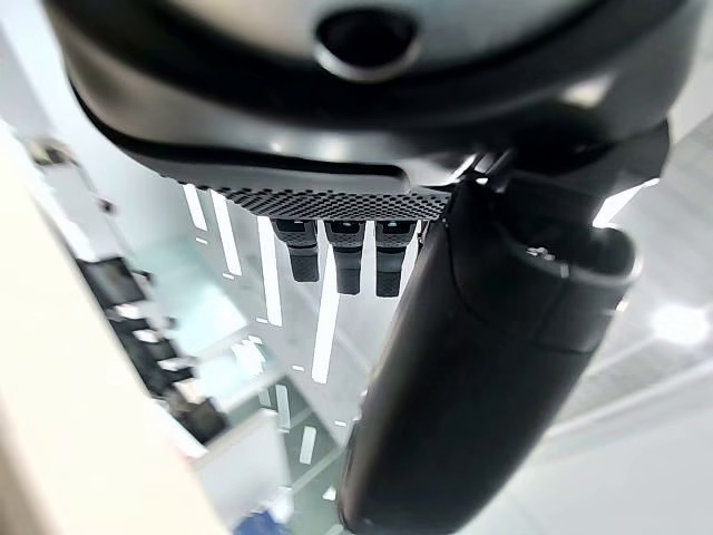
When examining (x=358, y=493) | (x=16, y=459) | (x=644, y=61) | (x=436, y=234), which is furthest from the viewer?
(x=16, y=459)

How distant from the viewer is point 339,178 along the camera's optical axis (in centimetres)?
6.2

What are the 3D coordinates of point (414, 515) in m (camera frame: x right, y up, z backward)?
(0.010, -0.057, -0.082)

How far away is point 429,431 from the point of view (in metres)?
0.066

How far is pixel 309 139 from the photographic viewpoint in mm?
50

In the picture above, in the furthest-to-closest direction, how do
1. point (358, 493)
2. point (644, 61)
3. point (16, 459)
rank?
1. point (16, 459)
2. point (358, 493)
3. point (644, 61)

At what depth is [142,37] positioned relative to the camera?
4.1 centimetres

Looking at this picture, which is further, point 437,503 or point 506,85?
point 437,503

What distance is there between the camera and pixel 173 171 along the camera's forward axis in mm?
61

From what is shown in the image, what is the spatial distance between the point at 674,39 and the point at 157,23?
0.060 metres

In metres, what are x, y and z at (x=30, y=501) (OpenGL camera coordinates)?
(-0.154, -0.099, -0.147)

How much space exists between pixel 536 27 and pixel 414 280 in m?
0.041

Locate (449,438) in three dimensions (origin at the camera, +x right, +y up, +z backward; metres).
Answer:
(0.015, -0.030, -0.065)

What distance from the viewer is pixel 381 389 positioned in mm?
73

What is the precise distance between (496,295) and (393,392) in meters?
0.031

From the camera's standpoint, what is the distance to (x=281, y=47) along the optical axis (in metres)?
0.042

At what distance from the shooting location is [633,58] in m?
0.039

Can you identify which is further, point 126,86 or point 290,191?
point 290,191

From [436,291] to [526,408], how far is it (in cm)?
2.6

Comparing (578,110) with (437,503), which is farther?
(437,503)

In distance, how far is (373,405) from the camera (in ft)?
0.252

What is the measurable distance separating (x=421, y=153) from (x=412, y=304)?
0.027 metres

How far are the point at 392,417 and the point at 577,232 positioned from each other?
4.9cm
